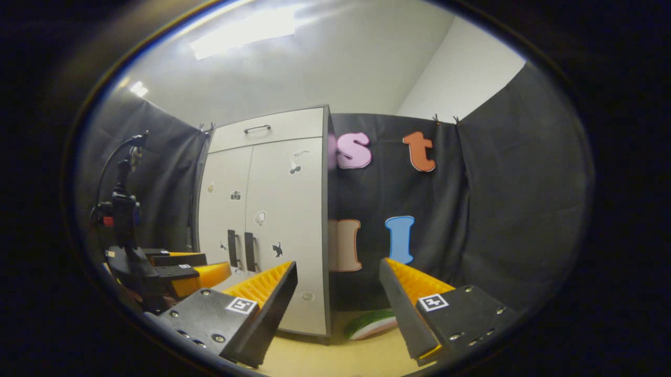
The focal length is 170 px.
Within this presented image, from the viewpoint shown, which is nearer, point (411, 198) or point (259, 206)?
point (259, 206)

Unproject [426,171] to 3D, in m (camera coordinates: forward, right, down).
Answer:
(0.840, 0.509, -0.134)

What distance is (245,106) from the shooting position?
6.309ft

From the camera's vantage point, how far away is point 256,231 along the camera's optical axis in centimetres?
47.3

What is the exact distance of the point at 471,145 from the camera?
75.9 centimetres

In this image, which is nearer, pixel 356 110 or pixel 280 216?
pixel 280 216

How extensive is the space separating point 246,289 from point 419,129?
45.61 inches

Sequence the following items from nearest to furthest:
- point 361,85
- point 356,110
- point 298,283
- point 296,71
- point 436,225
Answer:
point 298,283, point 436,225, point 296,71, point 361,85, point 356,110

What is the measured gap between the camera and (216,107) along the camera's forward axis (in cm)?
173.0

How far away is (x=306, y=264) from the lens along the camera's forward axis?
1.451 ft

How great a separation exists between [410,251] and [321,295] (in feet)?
1.838

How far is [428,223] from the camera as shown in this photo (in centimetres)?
79.1

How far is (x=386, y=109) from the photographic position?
2.306 metres

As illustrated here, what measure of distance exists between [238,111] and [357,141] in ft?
7.398

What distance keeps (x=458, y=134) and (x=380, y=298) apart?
1.287 meters

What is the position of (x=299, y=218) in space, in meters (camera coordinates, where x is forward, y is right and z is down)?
(0.472, -0.106, 0.085)

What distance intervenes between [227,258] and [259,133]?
20.94 inches

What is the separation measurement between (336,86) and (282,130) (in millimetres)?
1841

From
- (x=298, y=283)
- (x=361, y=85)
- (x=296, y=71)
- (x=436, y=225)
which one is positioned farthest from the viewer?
(x=361, y=85)

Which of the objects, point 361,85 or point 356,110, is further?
point 356,110

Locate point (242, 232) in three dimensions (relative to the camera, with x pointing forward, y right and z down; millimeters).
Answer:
(475, -307, 149)

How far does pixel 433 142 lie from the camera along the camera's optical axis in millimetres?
895

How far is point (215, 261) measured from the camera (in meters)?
0.460
